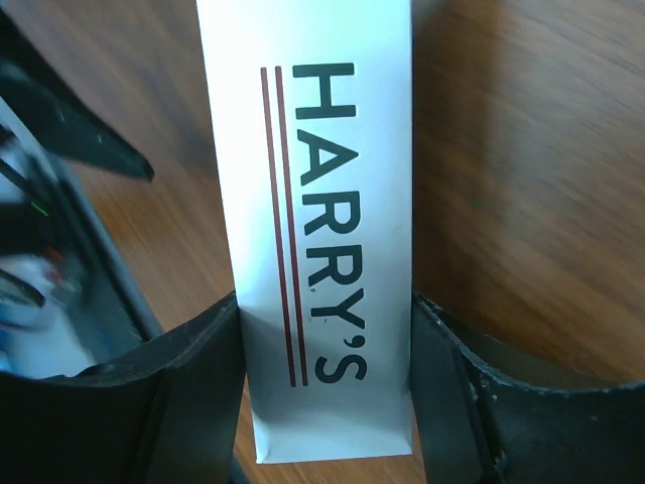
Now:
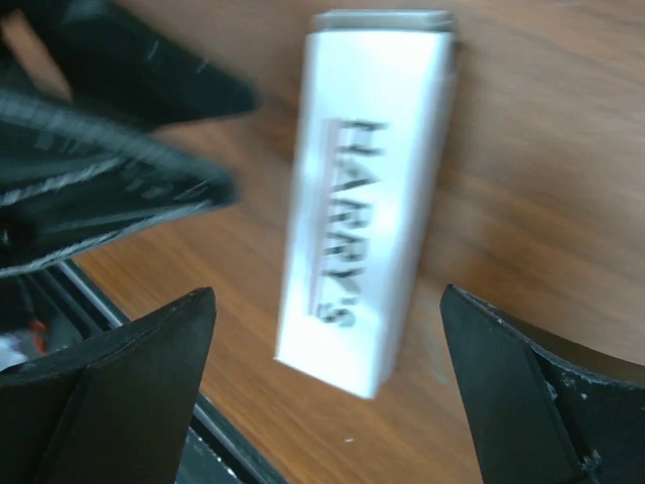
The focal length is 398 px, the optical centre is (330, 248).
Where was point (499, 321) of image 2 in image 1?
on the gripper
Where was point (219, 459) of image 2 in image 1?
hidden
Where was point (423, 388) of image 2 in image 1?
hidden
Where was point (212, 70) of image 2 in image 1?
moved
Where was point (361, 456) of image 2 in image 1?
hidden
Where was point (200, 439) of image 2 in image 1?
hidden
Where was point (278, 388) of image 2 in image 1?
hidden
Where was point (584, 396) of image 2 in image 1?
on the gripper
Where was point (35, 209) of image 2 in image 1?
out of view
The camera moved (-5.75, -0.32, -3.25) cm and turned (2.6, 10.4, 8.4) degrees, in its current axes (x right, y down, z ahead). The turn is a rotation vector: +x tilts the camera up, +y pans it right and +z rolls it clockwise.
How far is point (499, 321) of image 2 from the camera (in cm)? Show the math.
Match in image 1: it moves with the camera, so can't triangulate
Depth ≈ 10.5 cm
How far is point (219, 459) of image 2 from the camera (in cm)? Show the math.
Match in image 1: hidden, so can't triangulate
Depth ≈ 31.5 cm
